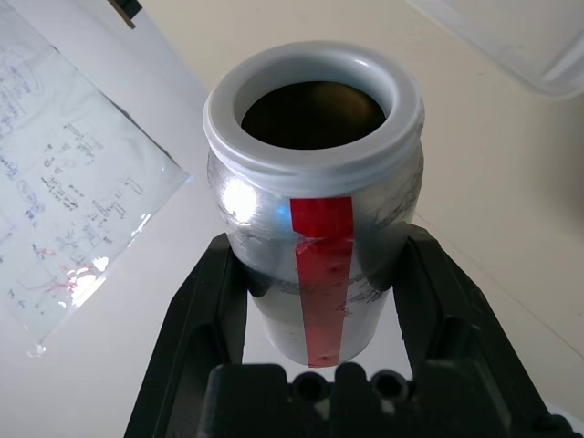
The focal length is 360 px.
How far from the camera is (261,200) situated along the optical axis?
71mm

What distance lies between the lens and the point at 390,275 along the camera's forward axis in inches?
3.98

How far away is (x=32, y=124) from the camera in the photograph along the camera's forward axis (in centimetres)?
60.2

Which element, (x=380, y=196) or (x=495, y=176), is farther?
(x=495, y=176)

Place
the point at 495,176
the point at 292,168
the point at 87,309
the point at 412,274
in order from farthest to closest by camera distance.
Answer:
the point at 87,309 → the point at 495,176 → the point at 412,274 → the point at 292,168

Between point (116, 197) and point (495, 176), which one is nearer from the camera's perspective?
point (495, 176)

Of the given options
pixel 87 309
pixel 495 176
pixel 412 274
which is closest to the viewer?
pixel 412 274

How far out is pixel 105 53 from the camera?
0.656m

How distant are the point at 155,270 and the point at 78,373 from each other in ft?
0.581

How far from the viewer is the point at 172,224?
57.8cm

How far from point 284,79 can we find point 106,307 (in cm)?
55.7

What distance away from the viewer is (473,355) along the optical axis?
7.5 centimetres

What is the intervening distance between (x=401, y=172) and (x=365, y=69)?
1.05 inches

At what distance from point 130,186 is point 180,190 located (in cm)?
8.2

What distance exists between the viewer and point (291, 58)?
83mm

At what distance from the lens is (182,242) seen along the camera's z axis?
0.572m

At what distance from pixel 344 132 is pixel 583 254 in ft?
0.579

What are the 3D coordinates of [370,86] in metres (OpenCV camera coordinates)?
(0.018, -0.031, 0.083)

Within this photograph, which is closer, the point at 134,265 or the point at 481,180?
the point at 481,180

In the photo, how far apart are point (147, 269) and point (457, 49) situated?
20.58 inches

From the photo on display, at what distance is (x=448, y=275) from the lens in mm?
88

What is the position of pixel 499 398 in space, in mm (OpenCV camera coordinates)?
(36, 31, 63)

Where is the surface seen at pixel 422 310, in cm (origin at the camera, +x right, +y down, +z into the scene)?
(3.2, 2.2, 8.7)
